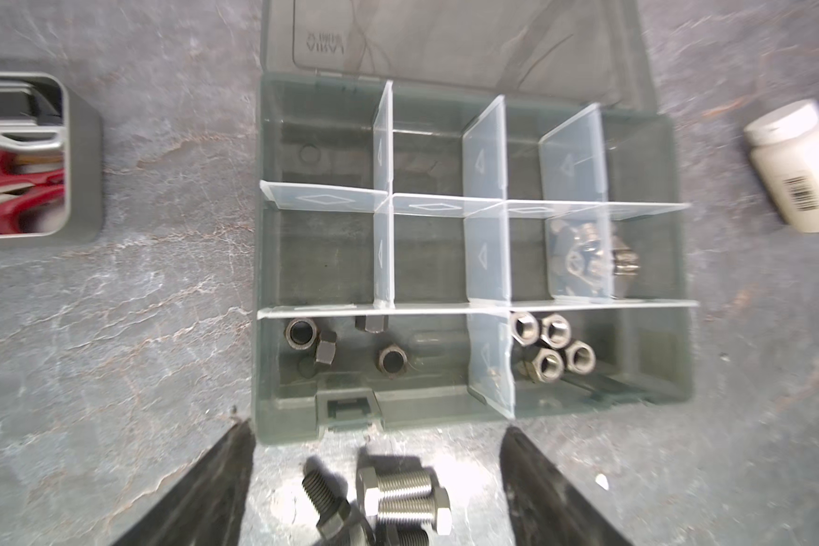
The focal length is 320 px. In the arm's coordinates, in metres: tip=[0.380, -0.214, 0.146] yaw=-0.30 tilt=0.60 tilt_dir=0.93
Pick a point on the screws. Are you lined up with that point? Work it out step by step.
Screws: pixel (384, 492)
Going straight down, the gripper lands at: (334, 355)
Offset right in the picture ≈ 0.032 m
Offset up in the picture ≈ -0.082 m
Picture right, in the arm's axes = (cos(yaw), sin(yaw)) = (cos(-0.30), sin(-0.30)) = (0.955, -0.296)
Picture up, in the arm's axes = (-sin(yaw), cos(yaw)) = (0.296, 0.955)
Move = offset right × picture right + offset up × picture up = 0.032 × (0.955, -0.296) + (-0.082) × (0.296, 0.955) = (0.006, -0.088) m
Target = tip + move = (0.380, -0.214) + (0.006, -0.088) = (0.386, -0.302) m
Distance to move = √(0.006² + (-0.088)²) = 0.088 m
Lined up (within 0.02 m)? 0.088 ≥ 0.02, so no
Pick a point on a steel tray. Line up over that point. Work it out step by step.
Steel tray: pixel (82, 151)
Going straight down, the gripper lands at: (334, 355)
Offset right in the picture ≈ -0.149 m
Offset up in the picture ≈ 0.118 m
Picture right, in the arm's axes = (cos(yaw), sin(yaw)) = (cos(-0.30), sin(-0.30)) = (0.955, -0.296)
Picture up, in the arm's axes = (-sin(yaw), cos(yaw)) = (0.296, 0.955)
Move = offset right × picture right + offset up × picture up = -0.149 × (0.955, -0.296) + 0.118 × (0.296, 0.955) = (-0.107, 0.157) m
Target = tip + move = (0.380, -0.214) + (-0.107, 0.157) = (0.273, -0.057) m
Distance to move = √((-0.107)² + 0.157²) = 0.190 m
Lined up already (within 0.02 m)? 0.190 ≥ 0.02, so no
